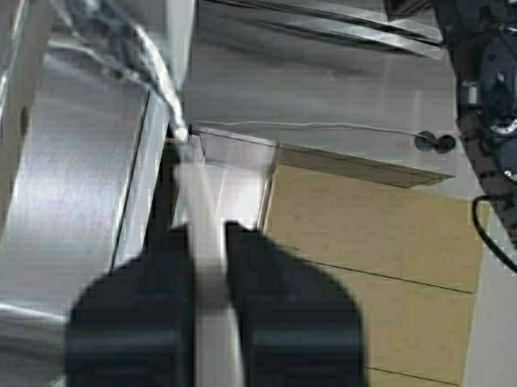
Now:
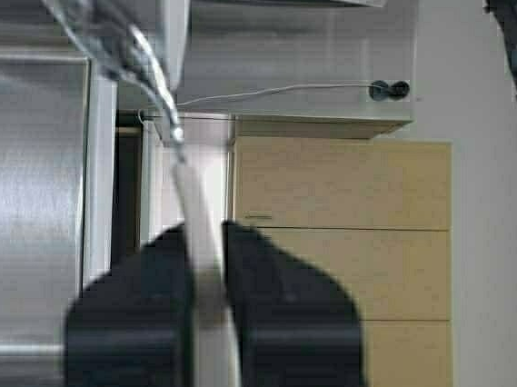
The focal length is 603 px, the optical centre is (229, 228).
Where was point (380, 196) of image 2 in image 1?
[410, 247]
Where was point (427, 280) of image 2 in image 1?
[446, 338]
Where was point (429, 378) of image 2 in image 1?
out of view
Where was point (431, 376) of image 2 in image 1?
out of view
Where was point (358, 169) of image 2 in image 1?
[393, 216]
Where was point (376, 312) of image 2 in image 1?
[390, 364]
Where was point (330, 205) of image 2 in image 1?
[359, 248]
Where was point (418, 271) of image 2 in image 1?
[438, 328]
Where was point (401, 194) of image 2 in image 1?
[432, 248]
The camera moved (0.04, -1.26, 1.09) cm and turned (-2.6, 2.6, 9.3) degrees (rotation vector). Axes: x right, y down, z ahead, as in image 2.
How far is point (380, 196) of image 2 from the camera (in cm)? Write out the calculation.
Match in image 1: (410, 247)
Lens distortion: small
Corrected for the turn = (410, 247) rotated by (2.6, -2.6, -9.3) degrees = (379, 193)
Shift in y = 193 − 196 = -3 px, too small to triangulate
Depth ≈ 181.8 cm
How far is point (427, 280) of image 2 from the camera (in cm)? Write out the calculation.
Match in image 1: (446, 338)
Lens distortion: small
Corrected for the turn = (446, 338) rotated by (2.6, -2.6, -9.3) degrees = (427, 275)
Shift in y = 275 − 280 = -5 px, too small to triangulate
Depth ≈ 184.2 cm
